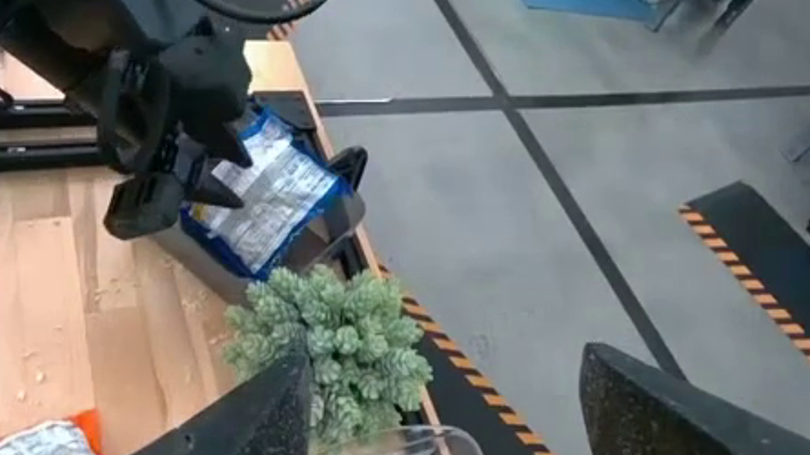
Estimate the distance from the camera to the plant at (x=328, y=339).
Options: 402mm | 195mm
402mm
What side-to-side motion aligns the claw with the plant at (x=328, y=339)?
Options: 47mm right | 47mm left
47mm left
